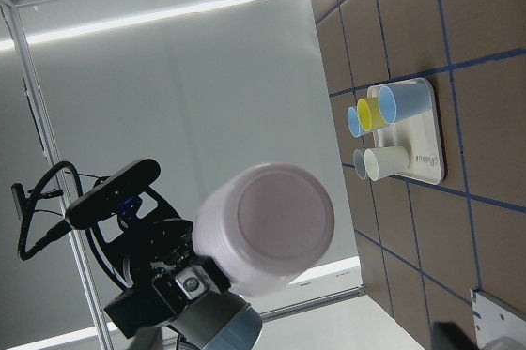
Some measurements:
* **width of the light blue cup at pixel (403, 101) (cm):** 9
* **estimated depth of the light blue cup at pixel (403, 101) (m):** 0.83
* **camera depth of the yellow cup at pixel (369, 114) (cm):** 97
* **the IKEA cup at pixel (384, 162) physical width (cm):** 7
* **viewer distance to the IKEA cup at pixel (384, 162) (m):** 1.00
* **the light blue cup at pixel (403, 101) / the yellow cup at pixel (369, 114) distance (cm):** 14
